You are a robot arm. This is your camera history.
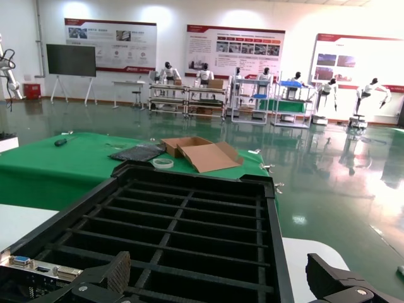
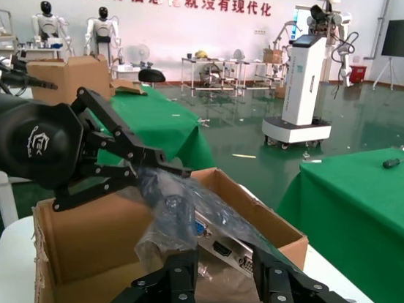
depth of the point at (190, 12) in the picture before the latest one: 6.5 meters.
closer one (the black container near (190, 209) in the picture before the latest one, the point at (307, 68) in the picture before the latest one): The black container near (190, 209) in the picture before the latest one.
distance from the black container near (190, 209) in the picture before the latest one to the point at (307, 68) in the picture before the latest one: 7.0 meters.
